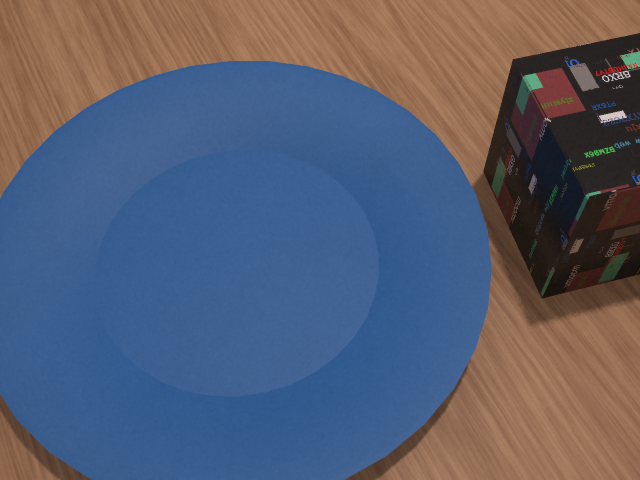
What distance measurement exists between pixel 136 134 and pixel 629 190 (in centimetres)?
21.9

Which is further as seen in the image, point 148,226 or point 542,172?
point 148,226

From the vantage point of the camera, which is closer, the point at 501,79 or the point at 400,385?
the point at 400,385

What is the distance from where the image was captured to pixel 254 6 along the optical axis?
44.4 centimetres

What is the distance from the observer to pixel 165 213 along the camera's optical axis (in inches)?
14.49

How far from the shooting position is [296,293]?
0.346 metres

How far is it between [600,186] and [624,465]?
10.8cm

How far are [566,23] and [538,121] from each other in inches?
5.95

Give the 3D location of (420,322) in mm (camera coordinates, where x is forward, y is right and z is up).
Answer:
(330, 40, -33)

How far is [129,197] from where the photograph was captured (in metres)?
0.373

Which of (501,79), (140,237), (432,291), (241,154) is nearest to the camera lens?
(432,291)

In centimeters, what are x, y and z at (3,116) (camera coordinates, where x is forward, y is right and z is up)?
(40.5, -15.6, 6.1)

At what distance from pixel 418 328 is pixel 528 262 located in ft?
0.201

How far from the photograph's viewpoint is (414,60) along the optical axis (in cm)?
42.2

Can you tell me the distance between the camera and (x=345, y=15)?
440mm

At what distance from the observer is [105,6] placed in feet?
1.461

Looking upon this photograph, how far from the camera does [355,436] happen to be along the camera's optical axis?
0.302 metres
